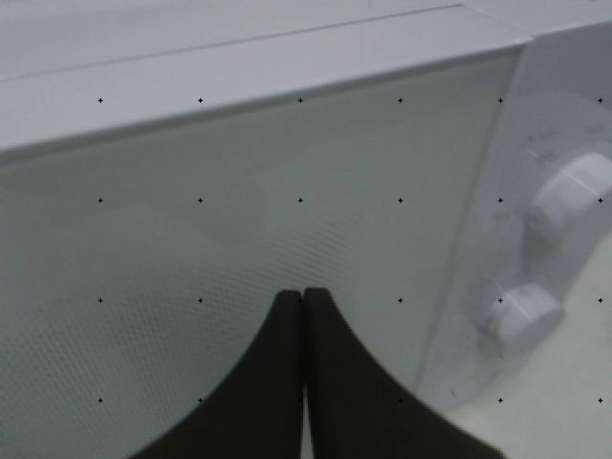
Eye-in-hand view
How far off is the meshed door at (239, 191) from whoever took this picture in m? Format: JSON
{"value_m": 0.117}
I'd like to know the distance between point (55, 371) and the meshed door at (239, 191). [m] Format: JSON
{"value_m": 0.067}
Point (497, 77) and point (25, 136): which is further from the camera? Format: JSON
{"value": "point (497, 77)"}
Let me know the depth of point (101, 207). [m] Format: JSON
{"value_m": 0.104}
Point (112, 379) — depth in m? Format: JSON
{"value_m": 0.133}
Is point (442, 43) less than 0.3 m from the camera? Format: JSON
{"value": true}
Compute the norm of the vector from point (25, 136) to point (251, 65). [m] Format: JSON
{"value_m": 0.054}
